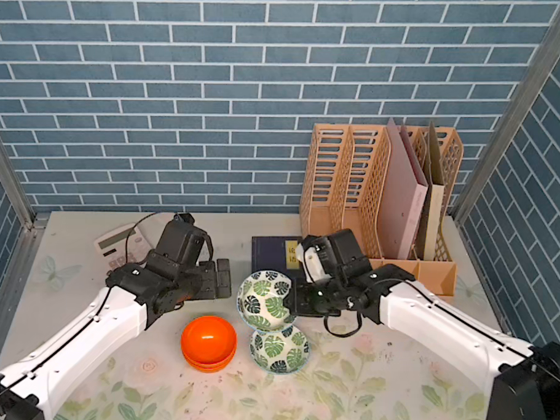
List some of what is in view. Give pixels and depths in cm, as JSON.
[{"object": "tan folder", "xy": [433, 222], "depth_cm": 94.8}]
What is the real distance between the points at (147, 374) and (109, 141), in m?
0.554
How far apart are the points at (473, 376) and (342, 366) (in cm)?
46.1
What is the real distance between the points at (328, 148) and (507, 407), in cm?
76.4
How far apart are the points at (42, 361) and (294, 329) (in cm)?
58.7
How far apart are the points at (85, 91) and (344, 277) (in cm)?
69.4
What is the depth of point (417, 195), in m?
0.888
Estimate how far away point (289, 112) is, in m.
1.031
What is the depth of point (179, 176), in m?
1.170
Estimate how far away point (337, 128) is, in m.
1.060
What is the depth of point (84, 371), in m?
0.505
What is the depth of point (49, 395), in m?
0.453
